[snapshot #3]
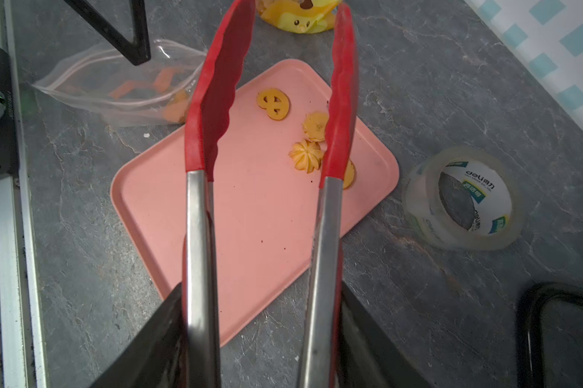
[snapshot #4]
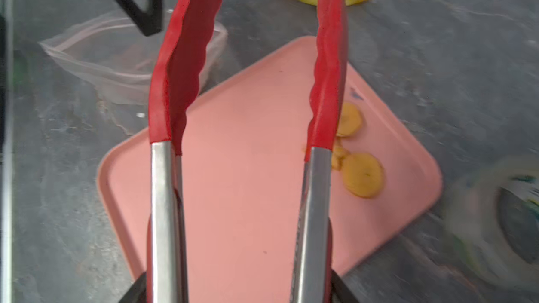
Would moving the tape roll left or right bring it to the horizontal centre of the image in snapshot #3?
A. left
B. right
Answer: A
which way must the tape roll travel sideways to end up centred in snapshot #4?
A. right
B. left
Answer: B
